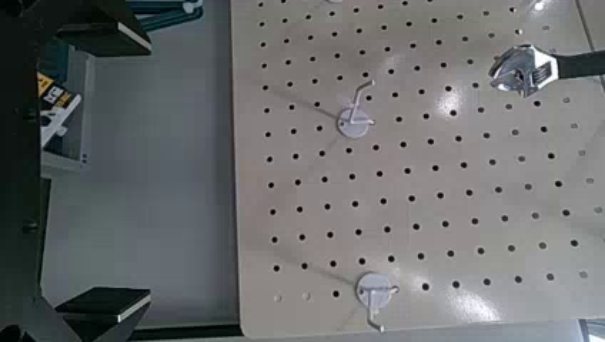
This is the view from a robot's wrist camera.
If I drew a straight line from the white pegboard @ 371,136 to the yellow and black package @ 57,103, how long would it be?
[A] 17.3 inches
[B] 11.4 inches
B
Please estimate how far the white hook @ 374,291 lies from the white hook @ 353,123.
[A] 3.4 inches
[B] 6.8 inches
B
